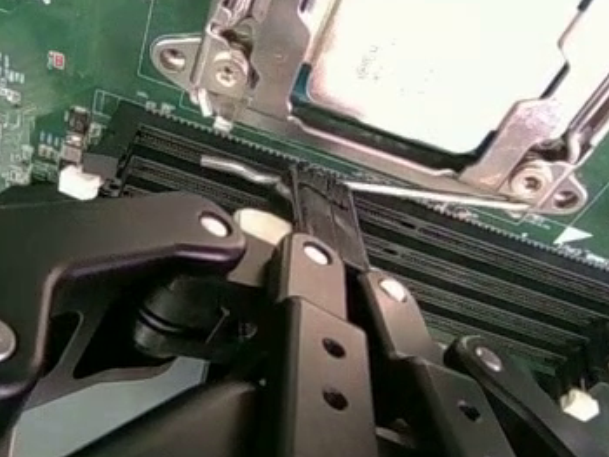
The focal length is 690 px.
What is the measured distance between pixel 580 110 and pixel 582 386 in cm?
8.4

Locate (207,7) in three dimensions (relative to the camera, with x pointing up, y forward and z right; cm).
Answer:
(4.4, 13.9, -2.0)

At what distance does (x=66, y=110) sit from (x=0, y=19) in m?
0.025

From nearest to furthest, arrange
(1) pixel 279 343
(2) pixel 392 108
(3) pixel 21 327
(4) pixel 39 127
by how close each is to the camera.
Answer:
1. (3) pixel 21 327
2. (1) pixel 279 343
3. (2) pixel 392 108
4. (4) pixel 39 127

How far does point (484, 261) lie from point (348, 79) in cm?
6.5

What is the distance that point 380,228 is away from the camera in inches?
6.77

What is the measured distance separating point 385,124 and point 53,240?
0.254 ft

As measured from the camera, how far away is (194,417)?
79 mm

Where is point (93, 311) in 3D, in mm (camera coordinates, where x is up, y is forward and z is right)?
(-12, 96, -30)

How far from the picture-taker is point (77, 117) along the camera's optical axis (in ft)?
0.528

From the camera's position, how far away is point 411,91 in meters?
0.138

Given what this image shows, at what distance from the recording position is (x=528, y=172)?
5.85 inches

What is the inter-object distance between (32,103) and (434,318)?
0.391 ft

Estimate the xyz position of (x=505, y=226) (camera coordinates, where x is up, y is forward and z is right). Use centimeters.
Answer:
(0.0, 17.1, 4.9)

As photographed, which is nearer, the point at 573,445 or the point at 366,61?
the point at 573,445

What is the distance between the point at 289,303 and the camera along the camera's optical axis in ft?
0.333

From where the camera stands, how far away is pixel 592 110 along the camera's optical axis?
0.140 meters

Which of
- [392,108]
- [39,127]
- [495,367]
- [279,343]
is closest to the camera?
[279,343]

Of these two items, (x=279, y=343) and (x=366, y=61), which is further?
(x=366, y=61)

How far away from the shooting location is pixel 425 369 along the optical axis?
0.102 m

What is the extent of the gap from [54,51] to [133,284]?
75 millimetres

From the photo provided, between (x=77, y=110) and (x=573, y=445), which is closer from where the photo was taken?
(x=573, y=445)

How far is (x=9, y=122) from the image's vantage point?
0.166 m
